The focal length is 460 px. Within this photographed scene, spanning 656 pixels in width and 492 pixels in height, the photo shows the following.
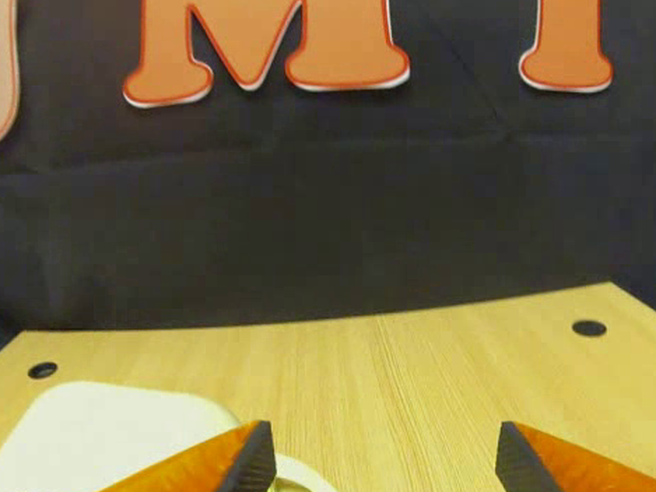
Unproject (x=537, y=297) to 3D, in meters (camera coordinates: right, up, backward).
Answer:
(0.358, -0.102, -0.704)

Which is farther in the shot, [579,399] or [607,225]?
[607,225]

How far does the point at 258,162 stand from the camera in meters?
0.581

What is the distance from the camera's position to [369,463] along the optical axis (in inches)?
16.21

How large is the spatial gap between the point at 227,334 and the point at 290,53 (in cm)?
49.6

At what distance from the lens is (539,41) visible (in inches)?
19.88

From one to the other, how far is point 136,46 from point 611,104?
68.6 centimetres

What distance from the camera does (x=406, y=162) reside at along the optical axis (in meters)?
0.591

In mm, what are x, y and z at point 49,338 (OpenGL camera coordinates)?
(-546, -203, -733)

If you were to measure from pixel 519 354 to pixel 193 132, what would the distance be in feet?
1.823

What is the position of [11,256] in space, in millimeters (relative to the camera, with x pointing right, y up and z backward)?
(-554, -23, -639)

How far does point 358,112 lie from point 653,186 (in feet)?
1.728

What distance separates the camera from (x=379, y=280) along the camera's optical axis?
67.5 cm

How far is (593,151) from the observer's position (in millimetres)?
586

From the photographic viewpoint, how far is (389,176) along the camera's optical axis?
1.962ft

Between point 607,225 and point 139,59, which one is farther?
point 607,225

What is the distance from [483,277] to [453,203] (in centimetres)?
15.8

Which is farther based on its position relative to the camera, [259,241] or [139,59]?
[259,241]

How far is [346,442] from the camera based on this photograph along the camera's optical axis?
0.450m

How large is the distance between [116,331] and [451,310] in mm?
585

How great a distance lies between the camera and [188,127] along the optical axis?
552mm
